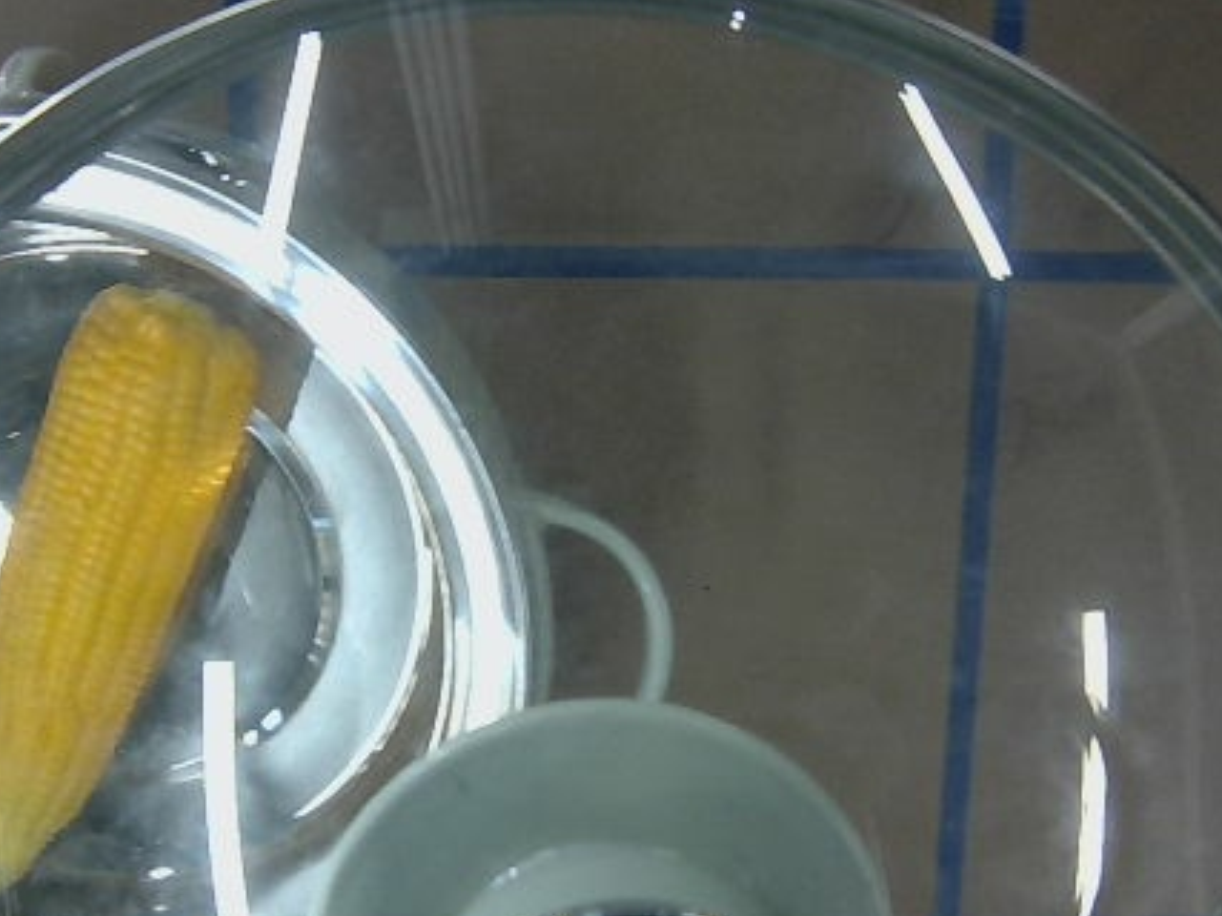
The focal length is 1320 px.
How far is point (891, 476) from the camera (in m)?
0.443
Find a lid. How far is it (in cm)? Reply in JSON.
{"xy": [1014, 530], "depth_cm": 44.8}
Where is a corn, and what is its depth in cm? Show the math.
Pixel: (144, 433)
Opposite edges: (8, 884), (185, 298)
Size in the image = √((185 − 8)² + (884 − 298)²) = 612 px
Real size ≈ 15.7 cm
Depth = focal length × real size ÷ size in the image = 1320 × 15.7 ÷ 612 = 33.9 cm
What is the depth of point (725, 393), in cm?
43.5
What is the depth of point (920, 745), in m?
0.462
